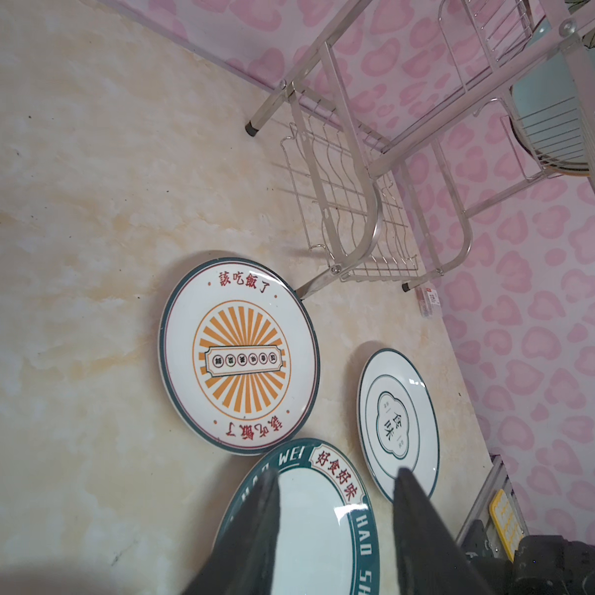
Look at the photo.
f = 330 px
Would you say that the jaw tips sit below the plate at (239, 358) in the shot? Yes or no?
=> yes
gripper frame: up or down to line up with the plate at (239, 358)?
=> down
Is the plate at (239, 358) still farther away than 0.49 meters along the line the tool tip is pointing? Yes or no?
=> no
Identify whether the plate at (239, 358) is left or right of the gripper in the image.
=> left
